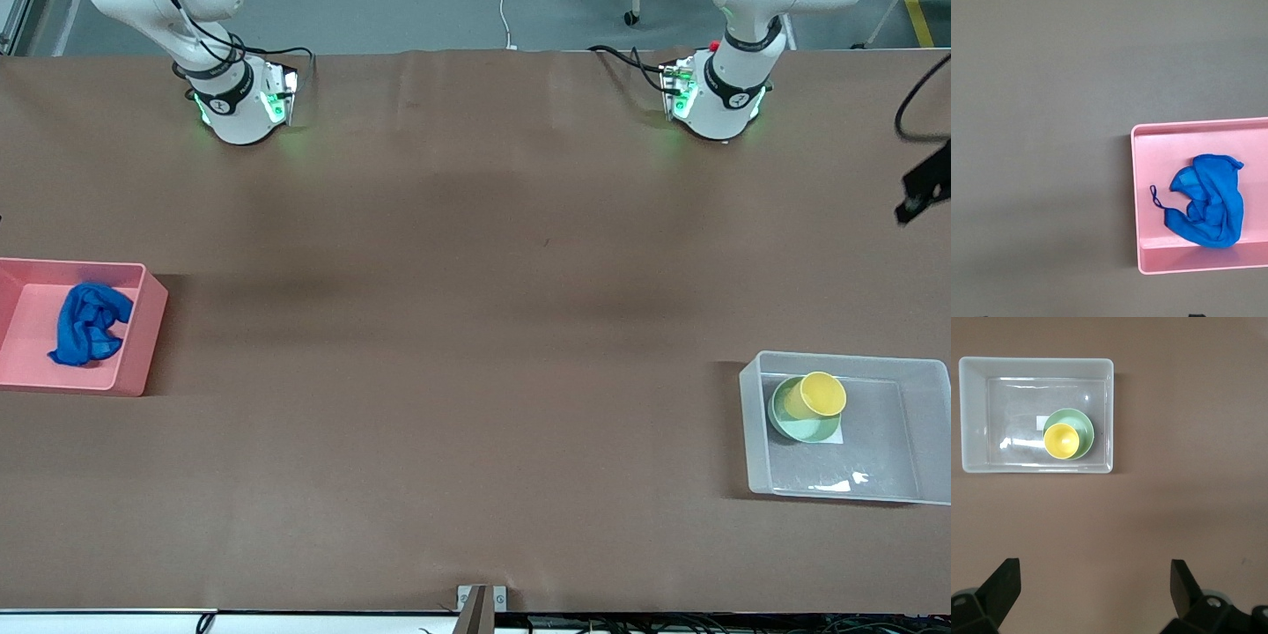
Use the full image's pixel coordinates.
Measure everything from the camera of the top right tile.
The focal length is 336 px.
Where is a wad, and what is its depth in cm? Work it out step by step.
Position in the image: (1213, 206)
Edges: (1196, 156), (1196, 243)
Apparent size = 243 - 156 = 87 px
True size ≈ 16.1 cm
Depth = focal length × true size / apparent size = 336 × 16.1 / 87 = 62.2 cm
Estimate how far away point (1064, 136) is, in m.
0.615
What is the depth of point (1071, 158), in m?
0.622
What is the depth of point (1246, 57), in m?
0.587
